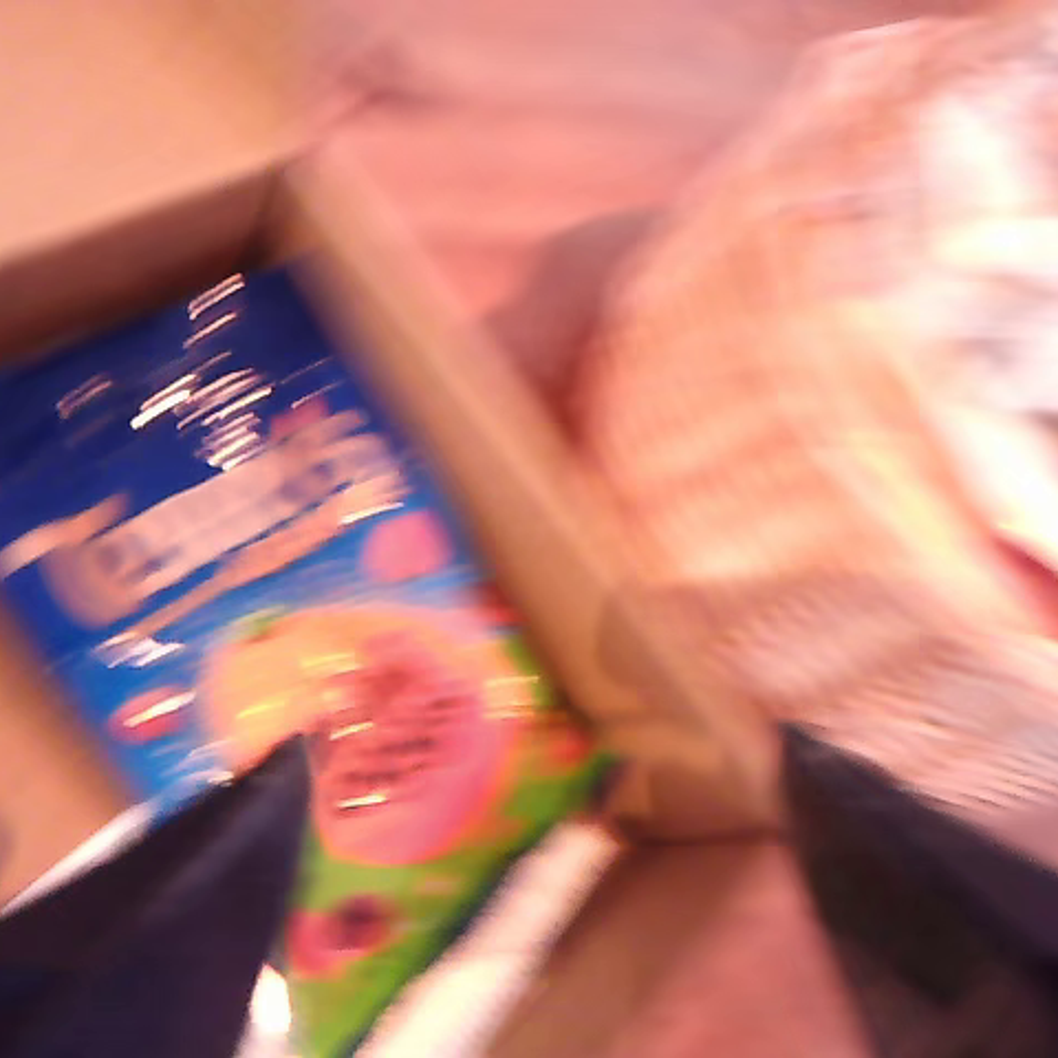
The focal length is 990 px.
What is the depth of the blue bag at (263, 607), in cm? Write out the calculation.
Actual size ≈ 16.3 cm
Opposite edges: (71, 344), (482, 906)
Apparent size = √((482 - 71)² + (906 - 344)²) = 696 px
Depth = focal length × actual size / apparent size = 990 × 16.3 / 696 = 23.2 cm
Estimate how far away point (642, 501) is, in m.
0.271
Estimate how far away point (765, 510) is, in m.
0.238
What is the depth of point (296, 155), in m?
0.244
